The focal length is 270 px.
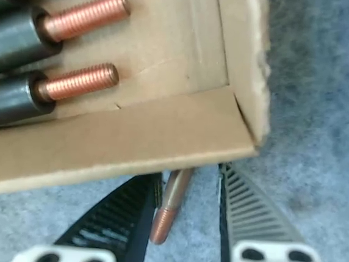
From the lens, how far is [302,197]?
0.137 metres

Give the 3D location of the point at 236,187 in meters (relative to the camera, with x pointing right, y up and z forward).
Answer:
(0.024, -0.022, 0.106)

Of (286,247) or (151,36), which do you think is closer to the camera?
(286,247)

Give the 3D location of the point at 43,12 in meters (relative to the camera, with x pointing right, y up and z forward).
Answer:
(-0.048, 0.044, 0.102)

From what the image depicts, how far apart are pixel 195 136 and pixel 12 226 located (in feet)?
0.462

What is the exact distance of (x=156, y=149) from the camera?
0.081m

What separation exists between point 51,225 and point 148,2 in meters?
0.132

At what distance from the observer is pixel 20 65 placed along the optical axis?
108mm

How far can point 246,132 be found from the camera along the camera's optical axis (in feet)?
0.254

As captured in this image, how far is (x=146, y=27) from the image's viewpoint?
0.109 metres

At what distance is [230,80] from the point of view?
109 mm

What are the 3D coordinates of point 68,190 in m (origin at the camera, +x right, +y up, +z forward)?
(-0.057, -0.032, 0.149)

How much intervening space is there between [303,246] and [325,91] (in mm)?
67

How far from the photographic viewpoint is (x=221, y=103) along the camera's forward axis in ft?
0.328

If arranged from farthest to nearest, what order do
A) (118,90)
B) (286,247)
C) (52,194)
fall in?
(52,194) → (118,90) → (286,247)

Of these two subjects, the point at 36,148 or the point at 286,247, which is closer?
the point at 286,247

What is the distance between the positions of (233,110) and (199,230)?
86 mm

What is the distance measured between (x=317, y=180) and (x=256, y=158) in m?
0.032

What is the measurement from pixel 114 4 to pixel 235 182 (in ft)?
0.262

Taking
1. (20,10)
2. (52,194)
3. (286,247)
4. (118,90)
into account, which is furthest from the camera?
(52,194)

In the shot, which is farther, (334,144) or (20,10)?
(334,144)

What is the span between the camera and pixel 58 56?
4.58 inches

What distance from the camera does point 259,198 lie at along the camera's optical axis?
10.0 cm
